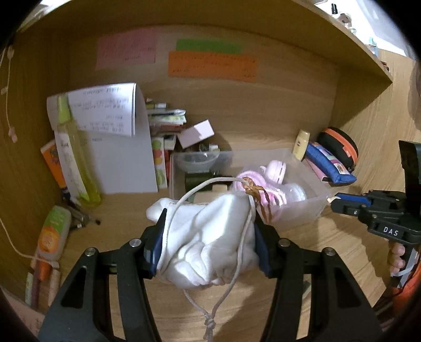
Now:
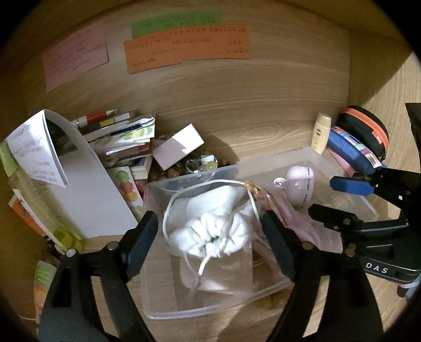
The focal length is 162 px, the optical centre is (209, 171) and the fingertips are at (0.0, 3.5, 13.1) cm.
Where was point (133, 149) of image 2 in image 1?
[171, 127]
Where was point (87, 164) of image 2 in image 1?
[141, 129]
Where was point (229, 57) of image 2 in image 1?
[240, 79]
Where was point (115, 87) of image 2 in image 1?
[156, 82]
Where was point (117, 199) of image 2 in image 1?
[148, 161]
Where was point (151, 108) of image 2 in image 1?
[180, 104]
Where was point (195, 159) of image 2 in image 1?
[205, 145]
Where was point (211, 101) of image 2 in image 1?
[222, 108]
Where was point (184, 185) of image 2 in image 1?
[196, 160]
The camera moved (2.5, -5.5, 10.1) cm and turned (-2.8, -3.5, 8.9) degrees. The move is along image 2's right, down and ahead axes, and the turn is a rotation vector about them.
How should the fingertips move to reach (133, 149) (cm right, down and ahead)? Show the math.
Same point in image 1: (171, 127)
Lens distortion: too large to triangulate
Depth ≈ 17.3 cm
Right of the camera ≈ -8.9 cm
Down from the camera ≈ -2.5 cm
Offset = (right, down, depth) - fingertips = (-8.9, -2.5, 17.3) - (0.0, 3.5, 13.1) = (-8.9, -6.0, 4.2) cm
Between the fingers? no
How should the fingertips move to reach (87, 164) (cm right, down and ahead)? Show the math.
Same point in image 1: (141, 129)
Lens distortion: too large to triangulate
Depth ≈ 14.2 cm
Right of the camera ≈ -13.6 cm
Down from the camera ≈ -0.7 cm
Offset = (right, down, depth) - fingertips = (-13.6, -0.7, 14.2) - (0.0, 3.5, 13.1) = (-13.6, -4.2, 1.1) cm
Between the fingers? no
